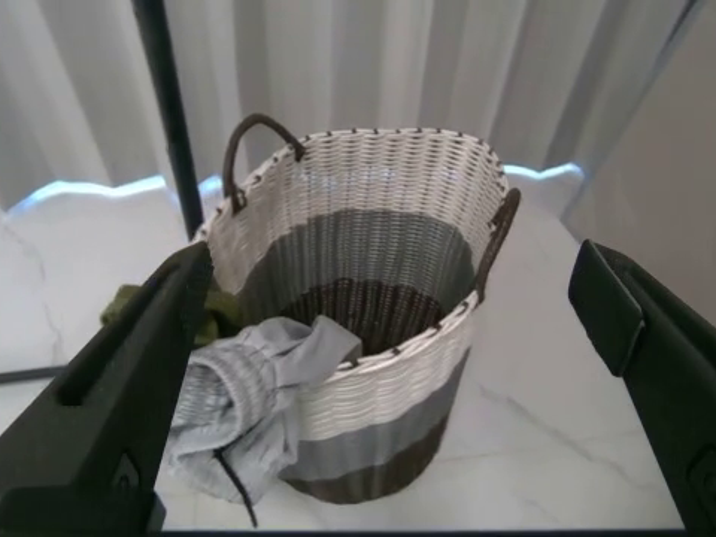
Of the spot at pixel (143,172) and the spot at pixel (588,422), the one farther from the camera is the spot at pixel (143,172).
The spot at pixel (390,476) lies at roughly 681mm from the camera.
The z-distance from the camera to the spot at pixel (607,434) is 874mm.
